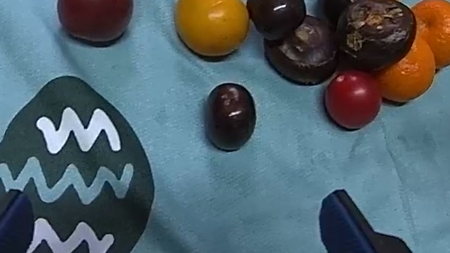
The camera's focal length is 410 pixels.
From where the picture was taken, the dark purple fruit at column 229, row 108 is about 18.8 cm away.
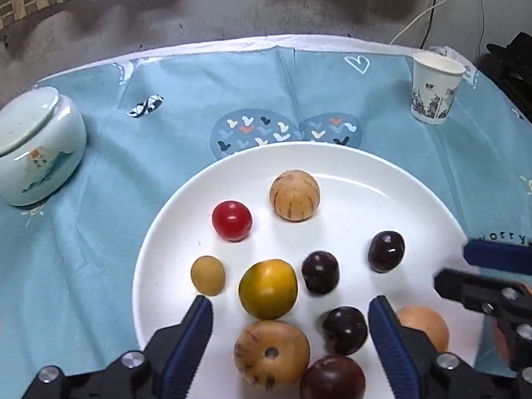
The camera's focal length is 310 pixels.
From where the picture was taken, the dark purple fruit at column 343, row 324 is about 18.5 cm away.
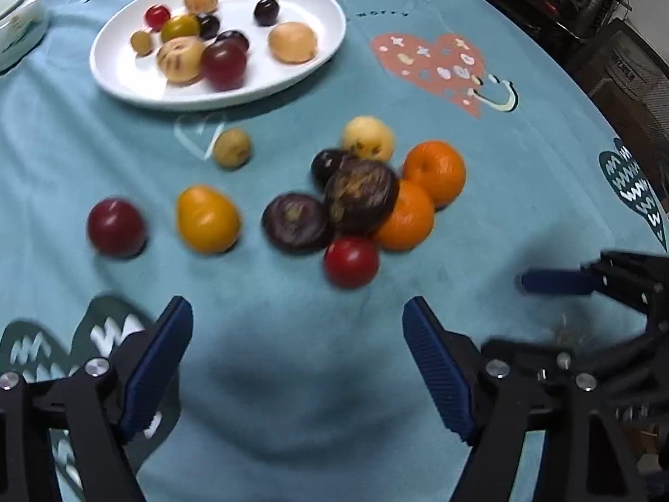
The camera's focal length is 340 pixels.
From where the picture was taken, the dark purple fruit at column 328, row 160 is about 21.2 cm away.
